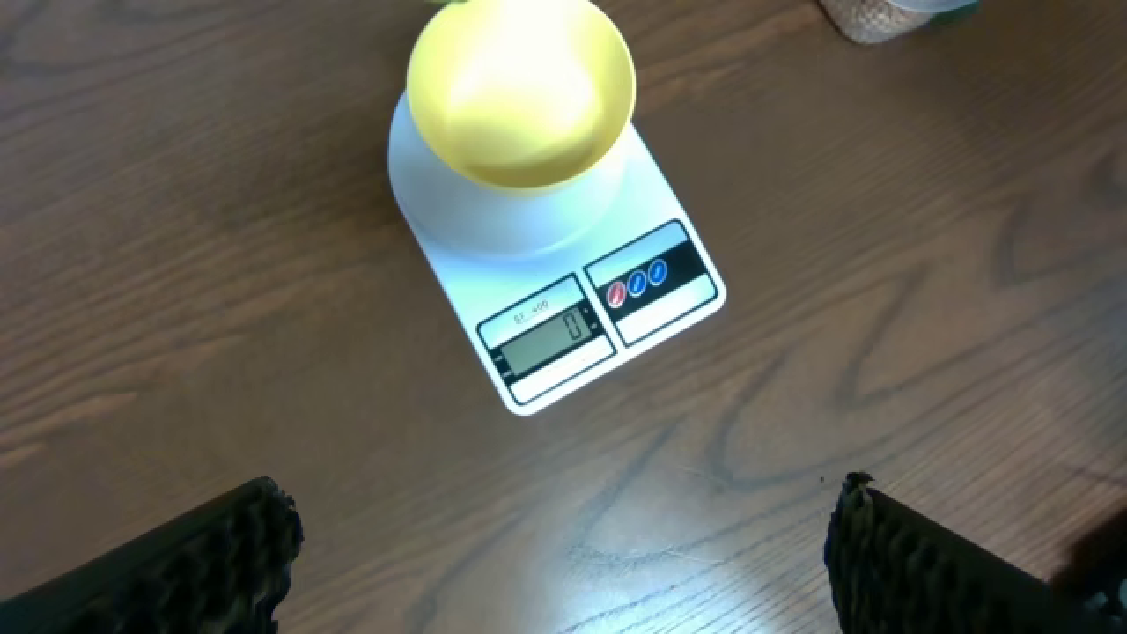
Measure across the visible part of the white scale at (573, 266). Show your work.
Physical size ≈ 15.0 cm
Edges: (435, 273), (650, 156)
Apparent size = sqrt((650 - 435)^2 + (273 - 156)^2) = 245 px
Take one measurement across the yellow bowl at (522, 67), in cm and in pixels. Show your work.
Physical size ≈ 11.9 cm
Edges: (407, 95), (634, 95)
Apparent size = 634 - 407 = 227 px
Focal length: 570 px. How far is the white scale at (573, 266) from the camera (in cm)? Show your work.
Depth = focal length * physical size / apparent size = 570 * 15.0 / 245 = 34.9 cm
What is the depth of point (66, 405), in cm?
34.4
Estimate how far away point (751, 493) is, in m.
0.347
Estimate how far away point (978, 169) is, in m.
0.385
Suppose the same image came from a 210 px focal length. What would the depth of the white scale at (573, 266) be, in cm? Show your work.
Depth = focal length * physical size / apparent size = 210 * 15.0 / 245 = 12.9 cm
